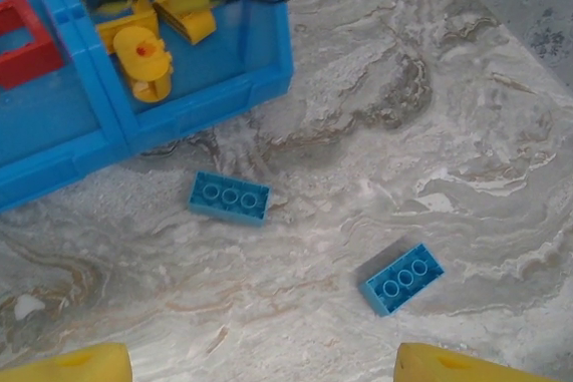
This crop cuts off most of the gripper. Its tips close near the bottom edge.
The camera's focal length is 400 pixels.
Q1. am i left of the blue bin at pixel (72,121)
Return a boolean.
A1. False

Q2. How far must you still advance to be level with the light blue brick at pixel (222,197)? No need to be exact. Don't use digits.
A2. Twenty-three centimetres.

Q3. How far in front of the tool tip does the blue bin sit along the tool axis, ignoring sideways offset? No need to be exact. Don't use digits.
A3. Twenty-nine centimetres.

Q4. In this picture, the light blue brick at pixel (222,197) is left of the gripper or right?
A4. Left.

